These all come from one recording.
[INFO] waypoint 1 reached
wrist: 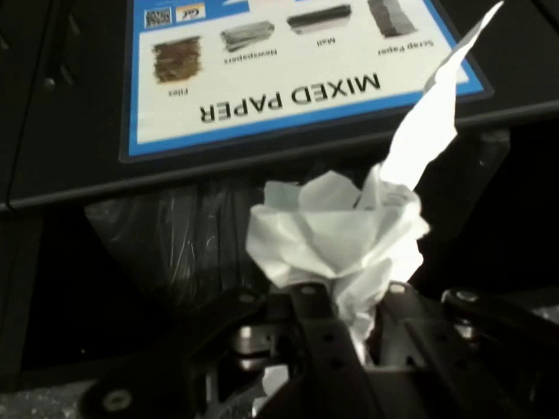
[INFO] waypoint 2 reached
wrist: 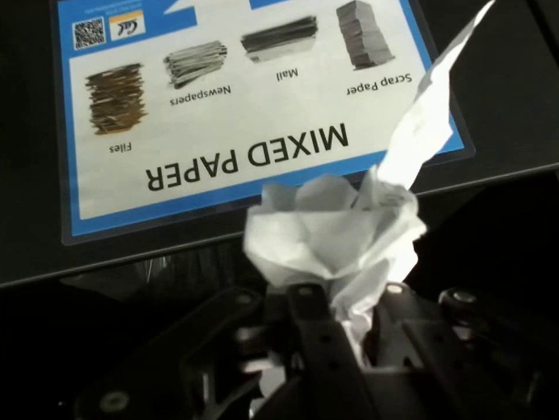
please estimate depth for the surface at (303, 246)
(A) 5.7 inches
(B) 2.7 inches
A
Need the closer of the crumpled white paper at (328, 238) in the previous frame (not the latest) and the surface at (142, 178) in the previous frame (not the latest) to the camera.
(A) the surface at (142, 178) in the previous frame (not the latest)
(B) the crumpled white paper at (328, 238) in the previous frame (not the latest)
B
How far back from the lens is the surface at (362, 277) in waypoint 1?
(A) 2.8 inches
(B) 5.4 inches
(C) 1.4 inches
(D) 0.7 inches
B
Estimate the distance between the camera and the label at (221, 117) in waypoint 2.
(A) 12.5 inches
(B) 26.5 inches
A
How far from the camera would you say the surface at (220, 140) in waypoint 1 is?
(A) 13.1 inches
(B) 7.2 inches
A
